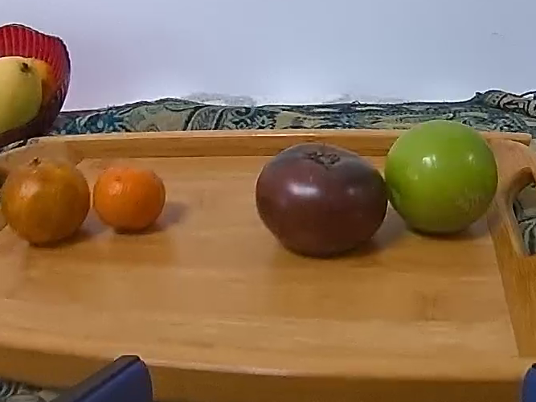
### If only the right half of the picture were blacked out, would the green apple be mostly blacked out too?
yes

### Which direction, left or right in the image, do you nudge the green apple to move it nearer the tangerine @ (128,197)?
left

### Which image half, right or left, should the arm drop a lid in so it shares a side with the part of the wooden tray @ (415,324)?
right

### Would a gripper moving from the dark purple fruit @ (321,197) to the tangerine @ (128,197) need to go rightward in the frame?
no

